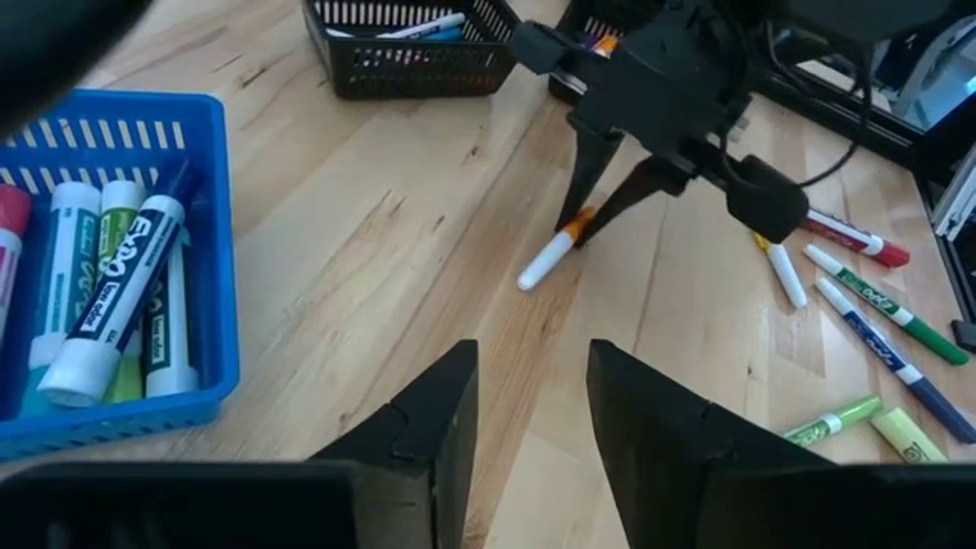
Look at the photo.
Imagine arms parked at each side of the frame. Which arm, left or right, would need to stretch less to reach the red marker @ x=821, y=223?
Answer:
right
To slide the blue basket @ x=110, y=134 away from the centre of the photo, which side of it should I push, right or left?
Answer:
right
